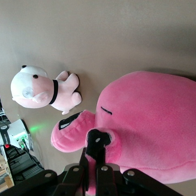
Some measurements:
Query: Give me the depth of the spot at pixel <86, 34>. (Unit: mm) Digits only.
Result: 397
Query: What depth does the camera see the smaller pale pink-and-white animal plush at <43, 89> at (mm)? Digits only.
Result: 401
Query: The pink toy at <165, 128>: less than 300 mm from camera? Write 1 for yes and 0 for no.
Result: 1
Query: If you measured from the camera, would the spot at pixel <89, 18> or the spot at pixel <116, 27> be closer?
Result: spot at pixel <116, 27>
